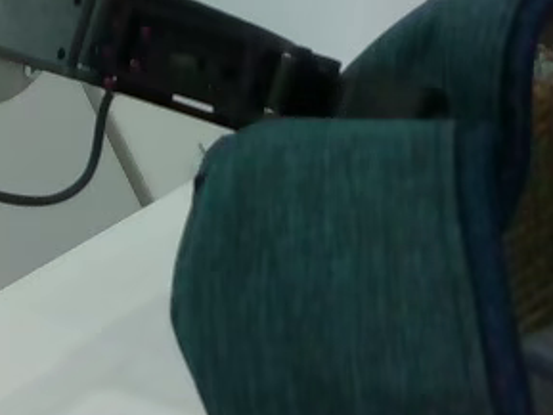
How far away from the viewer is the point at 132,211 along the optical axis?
1.64 metres

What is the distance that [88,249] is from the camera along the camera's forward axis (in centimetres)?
77.0

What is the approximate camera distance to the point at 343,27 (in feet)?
2.65

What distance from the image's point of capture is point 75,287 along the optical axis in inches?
28.21

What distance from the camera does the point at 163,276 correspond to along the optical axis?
68.4 cm

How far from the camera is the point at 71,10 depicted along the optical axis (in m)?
0.32

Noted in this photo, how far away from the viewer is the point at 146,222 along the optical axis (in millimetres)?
783

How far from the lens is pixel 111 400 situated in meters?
0.57

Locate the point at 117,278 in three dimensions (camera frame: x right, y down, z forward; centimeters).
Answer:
(-9.7, 4.4, 70.5)

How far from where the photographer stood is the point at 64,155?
1588 millimetres
